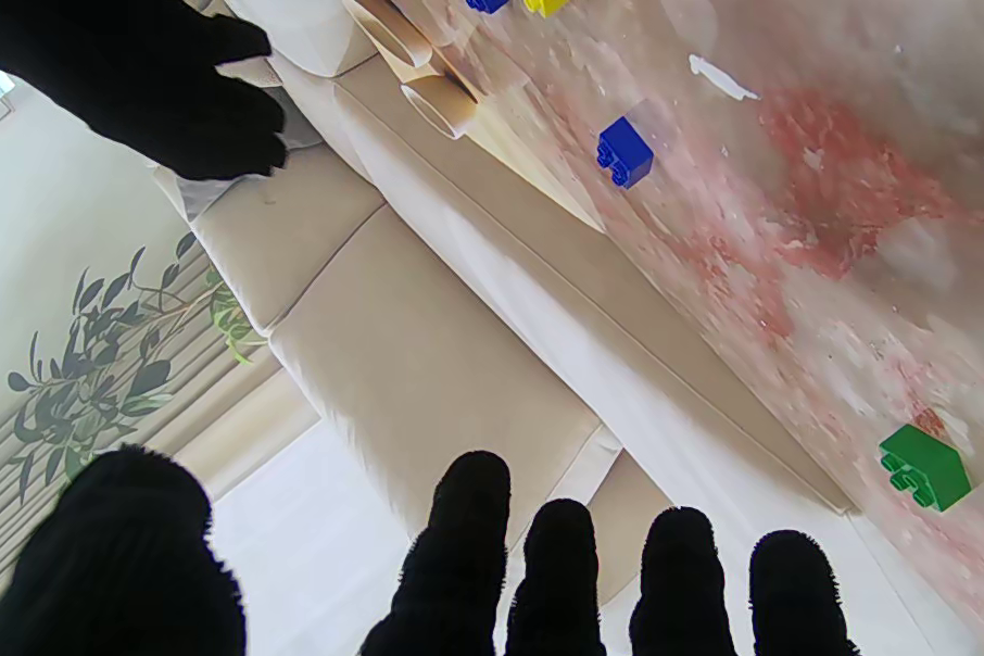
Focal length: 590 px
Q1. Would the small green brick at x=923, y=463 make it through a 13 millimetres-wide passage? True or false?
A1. false

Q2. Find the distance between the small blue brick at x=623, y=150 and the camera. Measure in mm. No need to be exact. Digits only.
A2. 373

